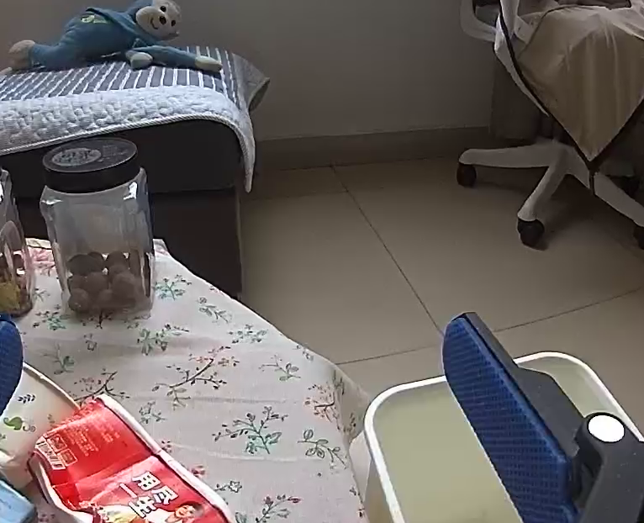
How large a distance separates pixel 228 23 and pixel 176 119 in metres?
0.651

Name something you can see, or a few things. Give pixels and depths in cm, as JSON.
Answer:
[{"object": "bin", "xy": [413, 436], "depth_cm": 44.3}]

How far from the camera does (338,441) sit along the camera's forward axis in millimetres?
384

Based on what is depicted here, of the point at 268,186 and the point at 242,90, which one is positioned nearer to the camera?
the point at 242,90

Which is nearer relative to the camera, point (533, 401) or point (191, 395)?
point (533, 401)

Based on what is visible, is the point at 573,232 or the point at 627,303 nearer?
the point at 627,303

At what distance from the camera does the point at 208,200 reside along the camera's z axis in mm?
765

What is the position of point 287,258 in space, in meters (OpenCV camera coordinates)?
(-0.069, -0.006, 1.060)

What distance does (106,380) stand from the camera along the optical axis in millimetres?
413

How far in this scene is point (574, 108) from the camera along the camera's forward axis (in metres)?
0.862

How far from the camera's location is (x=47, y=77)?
2.714ft

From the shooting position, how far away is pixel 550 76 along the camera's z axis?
0.849 m

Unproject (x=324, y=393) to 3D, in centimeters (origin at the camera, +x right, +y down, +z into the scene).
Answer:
(0.4, 11.1, 42.9)

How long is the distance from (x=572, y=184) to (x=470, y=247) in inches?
20.02

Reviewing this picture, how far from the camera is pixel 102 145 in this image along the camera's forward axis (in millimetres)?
456

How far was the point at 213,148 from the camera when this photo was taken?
713 millimetres

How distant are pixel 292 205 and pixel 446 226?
372mm

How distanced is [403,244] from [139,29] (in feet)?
2.330
